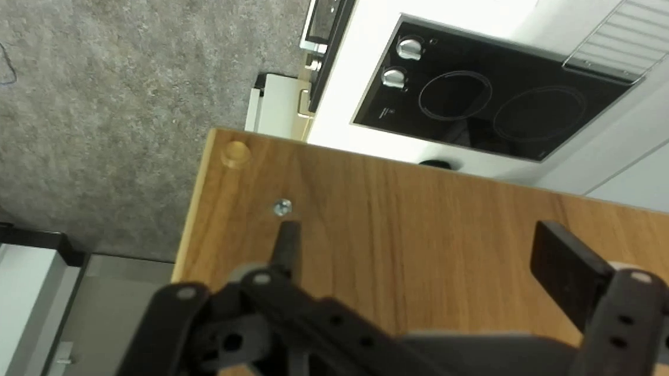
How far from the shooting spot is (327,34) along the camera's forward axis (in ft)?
3.673

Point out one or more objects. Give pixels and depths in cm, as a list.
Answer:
- cooktop (471, 97): 89.1 cm

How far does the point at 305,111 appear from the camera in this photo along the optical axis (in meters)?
1.293

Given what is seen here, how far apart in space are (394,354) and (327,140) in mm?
977

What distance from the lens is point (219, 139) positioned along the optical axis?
0.586 feet

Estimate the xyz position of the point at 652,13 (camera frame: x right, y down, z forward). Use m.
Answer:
(0.527, -0.291, 0.712)

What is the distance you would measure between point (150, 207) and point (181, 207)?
0.259 meters

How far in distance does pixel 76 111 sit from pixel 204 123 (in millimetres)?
723

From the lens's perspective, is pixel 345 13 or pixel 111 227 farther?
pixel 111 227

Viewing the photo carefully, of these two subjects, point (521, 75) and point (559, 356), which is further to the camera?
point (521, 75)

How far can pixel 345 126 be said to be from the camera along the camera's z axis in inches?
39.33

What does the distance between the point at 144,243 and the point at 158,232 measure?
13.67 inches

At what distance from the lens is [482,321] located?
0.563 ft

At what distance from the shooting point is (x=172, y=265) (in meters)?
4.501

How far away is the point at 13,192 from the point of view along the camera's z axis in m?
3.280

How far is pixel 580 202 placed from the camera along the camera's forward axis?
0.222 metres

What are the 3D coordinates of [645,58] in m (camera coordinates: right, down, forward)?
(0.574, -0.240, 0.794)

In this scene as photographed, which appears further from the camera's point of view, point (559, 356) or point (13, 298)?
point (13, 298)
